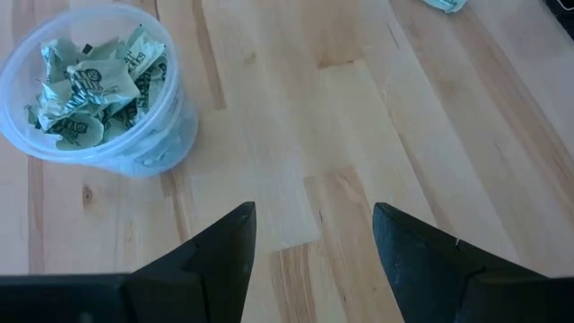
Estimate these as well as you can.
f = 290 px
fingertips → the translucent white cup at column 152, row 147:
12.3 cm
